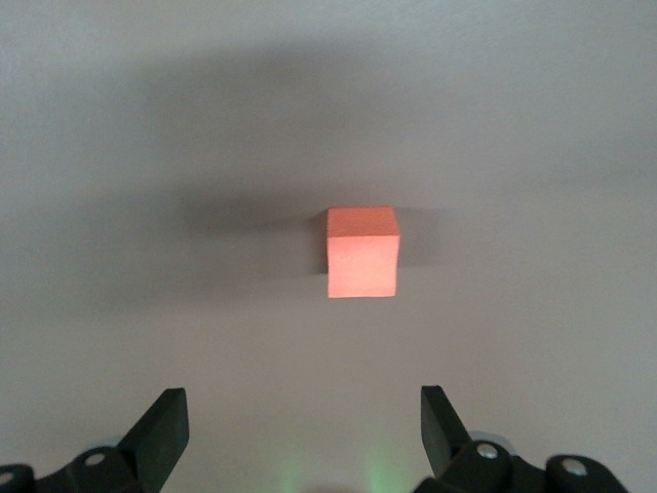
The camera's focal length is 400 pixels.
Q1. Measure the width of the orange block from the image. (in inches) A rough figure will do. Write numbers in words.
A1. Two inches

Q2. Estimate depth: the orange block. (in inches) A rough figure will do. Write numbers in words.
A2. Thirteen inches

